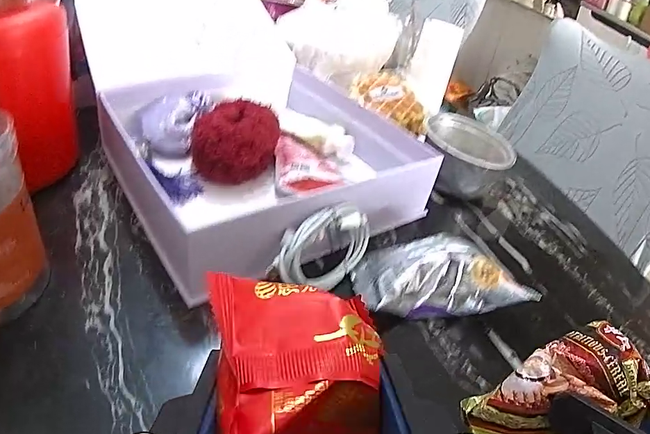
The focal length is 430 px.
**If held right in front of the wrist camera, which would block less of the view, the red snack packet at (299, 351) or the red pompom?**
The red snack packet.

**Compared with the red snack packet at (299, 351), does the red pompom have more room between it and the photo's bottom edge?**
Yes.

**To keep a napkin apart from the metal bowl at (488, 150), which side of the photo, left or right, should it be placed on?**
Left.

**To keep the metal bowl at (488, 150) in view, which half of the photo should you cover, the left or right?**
Left.

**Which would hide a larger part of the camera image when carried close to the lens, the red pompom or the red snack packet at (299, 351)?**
The red pompom.

